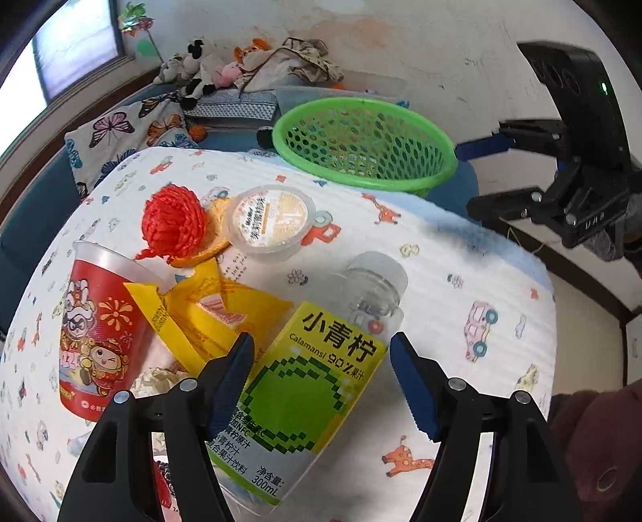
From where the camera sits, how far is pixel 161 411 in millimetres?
60

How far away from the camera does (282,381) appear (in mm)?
107

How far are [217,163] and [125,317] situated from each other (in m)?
0.236

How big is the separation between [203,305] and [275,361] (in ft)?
0.209

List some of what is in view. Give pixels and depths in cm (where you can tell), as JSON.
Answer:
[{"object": "printed tablecloth", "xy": [461, 289], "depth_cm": 17.8}, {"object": "yellow wrapper", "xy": [208, 317], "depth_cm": 13.7}, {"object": "crumpled scrap", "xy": [154, 380], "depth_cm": 10.1}, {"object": "clear bottle", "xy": [313, 386]}, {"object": "red cup", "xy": [96, 329]}]

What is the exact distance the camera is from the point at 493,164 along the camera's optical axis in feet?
2.489

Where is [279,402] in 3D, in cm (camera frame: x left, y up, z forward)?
(1.9, -5.9, 10.2)

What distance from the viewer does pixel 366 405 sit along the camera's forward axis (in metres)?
0.138

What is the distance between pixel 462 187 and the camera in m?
0.714

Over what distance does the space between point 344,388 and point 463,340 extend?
0.353 feet

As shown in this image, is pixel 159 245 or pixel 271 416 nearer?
pixel 271 416

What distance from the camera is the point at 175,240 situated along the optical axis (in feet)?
0.509

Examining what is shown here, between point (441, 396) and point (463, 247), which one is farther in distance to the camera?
point (463, 247)

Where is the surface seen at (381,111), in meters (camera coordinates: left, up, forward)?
(-0.112, 0.299, 0.377)

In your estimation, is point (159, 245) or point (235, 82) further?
point (235, 82)

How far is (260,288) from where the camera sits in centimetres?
18.3

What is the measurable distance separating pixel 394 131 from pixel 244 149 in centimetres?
67.0

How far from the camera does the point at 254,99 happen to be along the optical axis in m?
0.785
